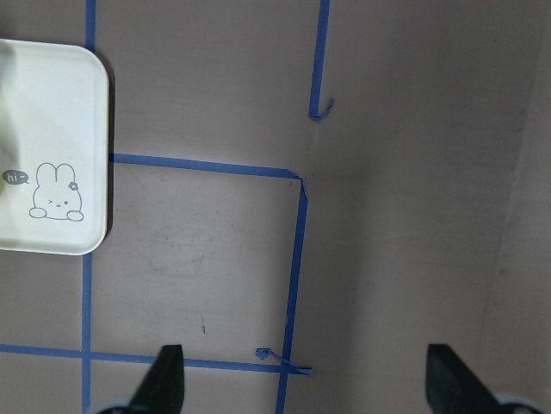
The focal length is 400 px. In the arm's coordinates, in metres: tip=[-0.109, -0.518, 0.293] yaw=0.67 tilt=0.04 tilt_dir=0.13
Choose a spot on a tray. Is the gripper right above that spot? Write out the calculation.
Tray: at (54, 85)
Going straight down, the gripper lands at: (281, 224)
Error right in the picture ≈ -0.238 m
Error up in the picture ≈ 0.155 m
Picture right, in the arm's axes = (cos(yaw), sin(yaw)) = (cos(0.67), sin(0.67)) = (0.784, 0.621)
Picture up, in the arm's axes = (-sin(yaw), cos(yaw)) = (-0.621, 0.784)
Move = error right * picture right + error up * picture up = -0.238 * (0.784, 0.621) + 0.155 * (-0.621, 0.784) = (-0.283, -0.026) m
New position = tip + move = (-0.109, -0.518) + (-0.283, -0.026) = (-0.392, -0.544) m
Length of the move = sqrt((-0.283)^2 + (-0.026)^2) = 0.284 m
Lined up (within 0.02 m)? 0.284 >= 0.02, so no
